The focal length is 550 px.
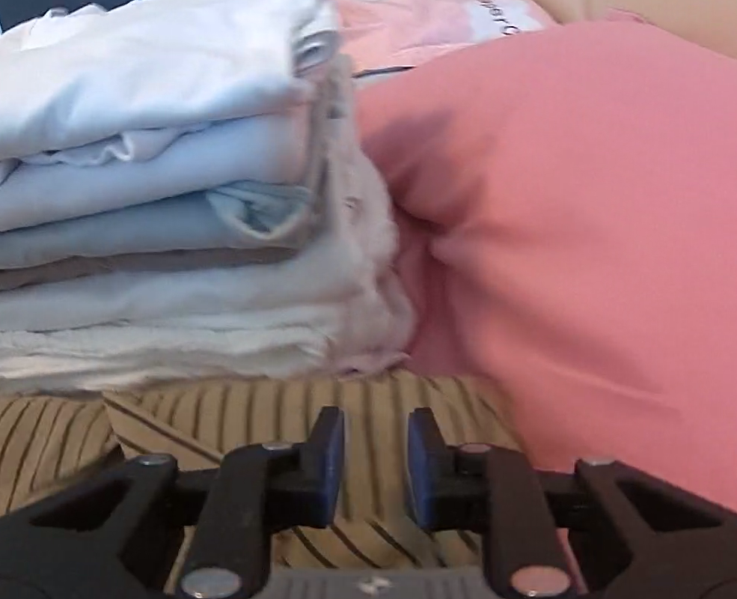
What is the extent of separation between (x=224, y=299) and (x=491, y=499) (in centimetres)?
19.6

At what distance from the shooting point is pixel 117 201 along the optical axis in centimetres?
21.6

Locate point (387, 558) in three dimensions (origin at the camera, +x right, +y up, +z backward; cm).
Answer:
(0.6, -8.2, -16.5)

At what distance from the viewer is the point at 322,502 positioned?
0.089m

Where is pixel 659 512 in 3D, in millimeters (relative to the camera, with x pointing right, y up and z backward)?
(44, -32, -73)

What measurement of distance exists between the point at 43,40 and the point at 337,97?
0.190 m

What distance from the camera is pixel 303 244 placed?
250mm

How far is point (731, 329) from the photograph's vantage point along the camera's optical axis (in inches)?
6.76

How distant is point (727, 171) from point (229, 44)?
0.224 m

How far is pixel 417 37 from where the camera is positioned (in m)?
0.725

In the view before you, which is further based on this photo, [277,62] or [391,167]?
[391,167]

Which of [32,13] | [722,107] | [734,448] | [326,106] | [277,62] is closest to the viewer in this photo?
[734,448]

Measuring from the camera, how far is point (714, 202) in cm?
20.9

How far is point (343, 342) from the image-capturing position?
0.272m

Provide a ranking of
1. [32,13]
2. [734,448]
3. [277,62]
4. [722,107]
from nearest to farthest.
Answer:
[734,448] < [277,62] < [722,107] < [32,13]

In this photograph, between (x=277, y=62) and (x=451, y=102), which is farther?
(x=451, y=102)

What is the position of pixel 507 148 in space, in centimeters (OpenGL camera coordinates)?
(7.7, 8.3, -29.9)

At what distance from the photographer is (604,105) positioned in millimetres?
289

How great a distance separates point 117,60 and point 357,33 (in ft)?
2.116

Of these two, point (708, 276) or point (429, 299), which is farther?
point (429, 299)

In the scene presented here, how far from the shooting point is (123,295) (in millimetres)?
252

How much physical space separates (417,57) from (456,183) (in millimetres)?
464

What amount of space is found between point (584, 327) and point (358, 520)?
11.2 cm
